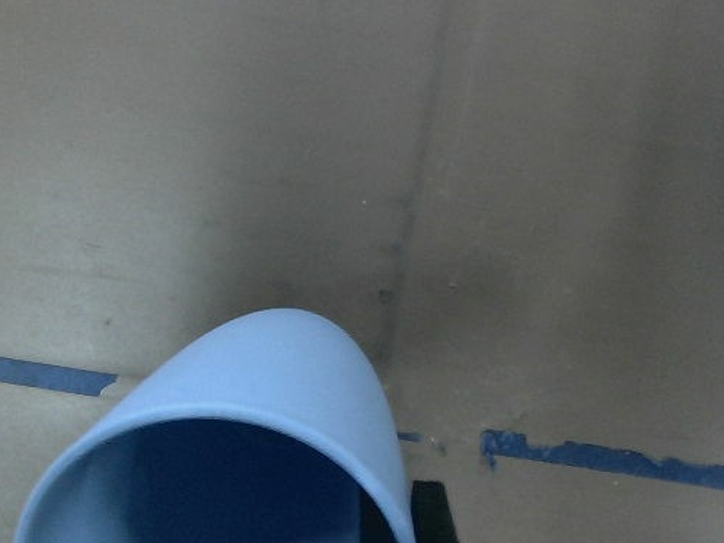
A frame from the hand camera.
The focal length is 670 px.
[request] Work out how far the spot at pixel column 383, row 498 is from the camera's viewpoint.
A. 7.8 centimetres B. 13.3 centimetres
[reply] B.
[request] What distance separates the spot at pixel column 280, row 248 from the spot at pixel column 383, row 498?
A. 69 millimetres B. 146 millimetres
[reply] B.
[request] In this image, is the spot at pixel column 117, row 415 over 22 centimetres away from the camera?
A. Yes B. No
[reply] B.
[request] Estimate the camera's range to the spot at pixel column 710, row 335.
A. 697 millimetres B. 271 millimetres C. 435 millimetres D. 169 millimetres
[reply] B.
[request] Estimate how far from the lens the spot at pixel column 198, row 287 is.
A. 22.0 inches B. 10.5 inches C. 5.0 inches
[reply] B.
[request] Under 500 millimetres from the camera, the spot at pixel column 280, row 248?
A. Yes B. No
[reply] A.
